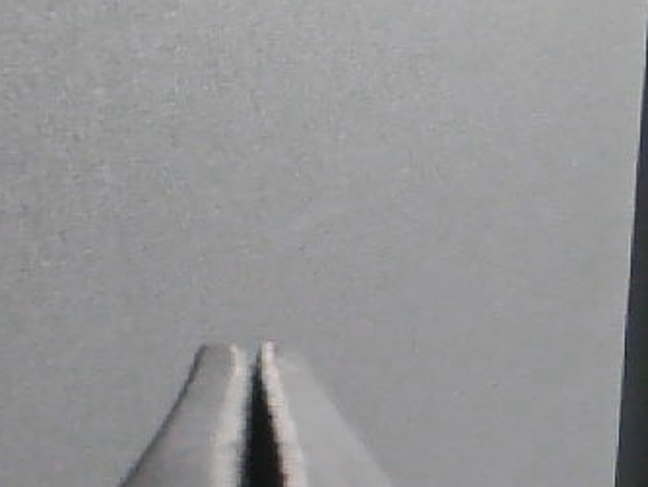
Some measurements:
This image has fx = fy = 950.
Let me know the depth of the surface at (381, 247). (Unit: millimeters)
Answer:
298 millimeters
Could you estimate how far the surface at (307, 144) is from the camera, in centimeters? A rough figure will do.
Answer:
27 centimeters
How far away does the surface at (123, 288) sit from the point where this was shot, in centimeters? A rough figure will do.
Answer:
23 centimeters
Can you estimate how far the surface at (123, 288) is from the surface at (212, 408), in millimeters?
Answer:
143 millimeters
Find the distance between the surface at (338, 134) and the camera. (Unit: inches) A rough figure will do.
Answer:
11 inches
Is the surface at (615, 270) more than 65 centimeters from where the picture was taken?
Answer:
no
